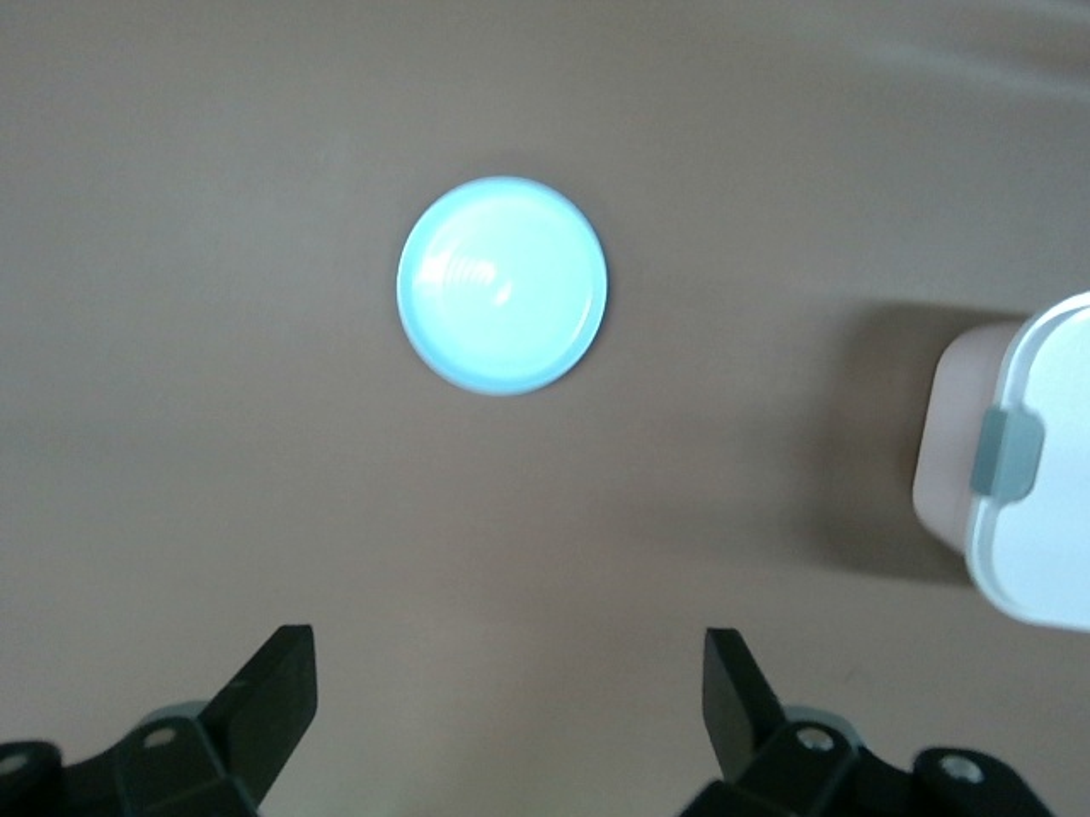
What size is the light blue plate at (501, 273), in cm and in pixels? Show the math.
Real size ≈ 18.9 cm
Edges: (501, 177), (501, 394)
Apparent size = 394 − 177 = 217 px
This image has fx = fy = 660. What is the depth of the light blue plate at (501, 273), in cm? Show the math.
Distance from the camera = focal length × real size / apparent size = 660 × 18.9 / 217 = 57.5 cm
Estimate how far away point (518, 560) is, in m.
0.636
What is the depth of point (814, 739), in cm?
10.5
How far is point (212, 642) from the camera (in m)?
0.657
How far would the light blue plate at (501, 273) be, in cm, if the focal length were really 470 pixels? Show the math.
Distance from the camera = focal length × real size / apparent size = 470 × 18.9 / 217 = 40.9 cm
